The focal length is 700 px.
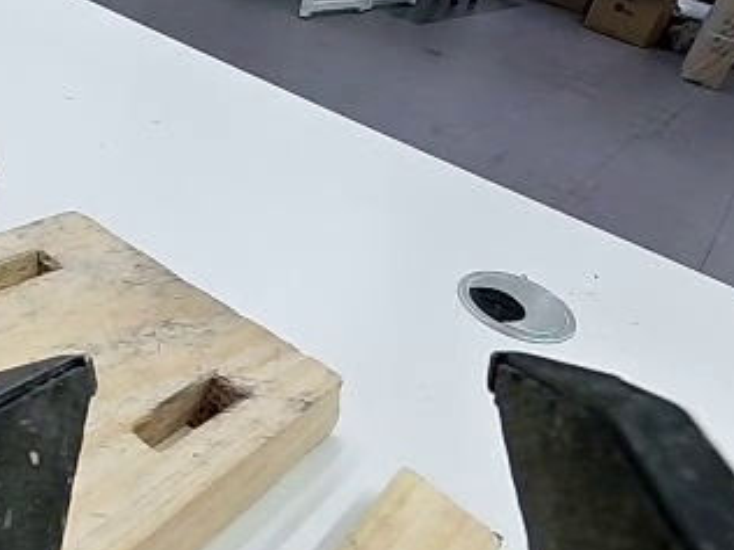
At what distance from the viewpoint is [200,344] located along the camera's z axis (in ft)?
0.740

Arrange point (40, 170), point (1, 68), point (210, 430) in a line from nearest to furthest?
point (210, 430)
point (40, 170)
point (1, 68)

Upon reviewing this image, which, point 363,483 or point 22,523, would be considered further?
point 363,483

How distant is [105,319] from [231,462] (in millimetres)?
72

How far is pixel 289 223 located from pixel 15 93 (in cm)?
19.3

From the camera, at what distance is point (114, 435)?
0.183 metres

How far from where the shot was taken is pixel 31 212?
1.022ft

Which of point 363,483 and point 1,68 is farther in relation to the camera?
point 1,68

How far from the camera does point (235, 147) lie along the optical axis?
0.422 meters

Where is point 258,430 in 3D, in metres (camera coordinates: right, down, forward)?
(-0.031, 0.045, 0.199)

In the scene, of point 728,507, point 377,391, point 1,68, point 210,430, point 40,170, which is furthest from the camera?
point 1,68

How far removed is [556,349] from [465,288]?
0.052m

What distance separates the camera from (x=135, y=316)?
0.752 feet

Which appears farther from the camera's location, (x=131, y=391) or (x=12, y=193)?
(x=12, y=193)

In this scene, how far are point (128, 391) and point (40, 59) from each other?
1.140 feet

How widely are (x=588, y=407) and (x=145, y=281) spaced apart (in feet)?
0.653

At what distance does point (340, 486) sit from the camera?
22.4cm

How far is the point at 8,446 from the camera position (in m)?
0.073

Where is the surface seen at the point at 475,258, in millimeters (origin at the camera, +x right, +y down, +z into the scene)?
(56, -8, 381)

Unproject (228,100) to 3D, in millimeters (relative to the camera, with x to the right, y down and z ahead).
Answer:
(-94, -117, 478)

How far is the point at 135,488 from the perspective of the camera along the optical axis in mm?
171

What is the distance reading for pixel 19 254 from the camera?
243 mm

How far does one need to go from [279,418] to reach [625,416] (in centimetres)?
14.4
